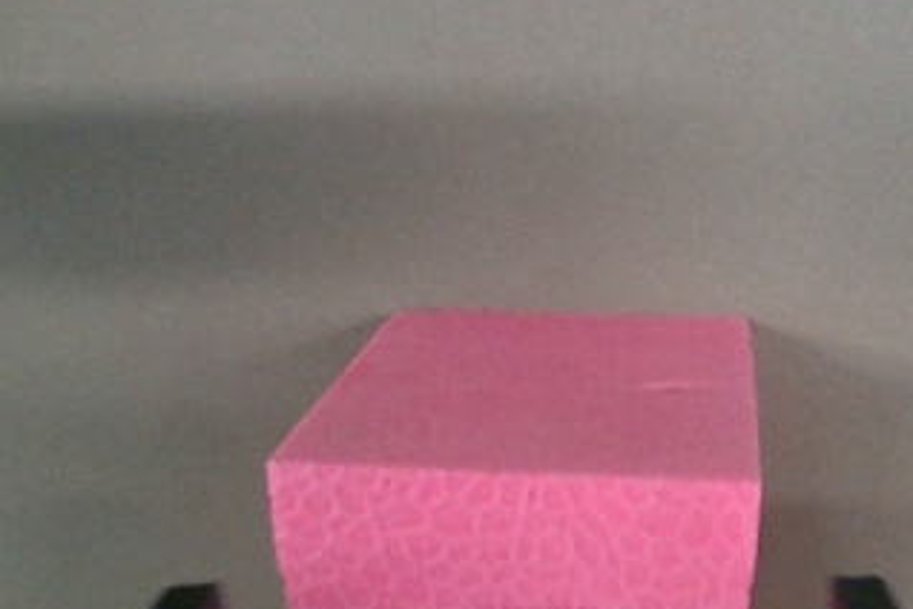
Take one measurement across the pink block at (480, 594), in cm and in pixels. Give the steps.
Physical span ≈ 5.7 cm
Endpoints: (289, 592), (748, 599)
Span in pixels = √((748 - 289)² + (599 - 592)²) = 459 px
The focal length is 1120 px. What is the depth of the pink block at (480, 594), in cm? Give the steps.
Distance from the camera = focal length × physical span / span in pixels = 1120 × 5.7 / 459 = 13.9 cm
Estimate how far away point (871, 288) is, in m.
0.18
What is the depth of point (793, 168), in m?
0.18
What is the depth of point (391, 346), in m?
0.18
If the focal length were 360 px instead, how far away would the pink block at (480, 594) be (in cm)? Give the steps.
Distance from the camera = focal length × physical span / span in pixels = 360 × 5.7 / 459 = 4.5 cm
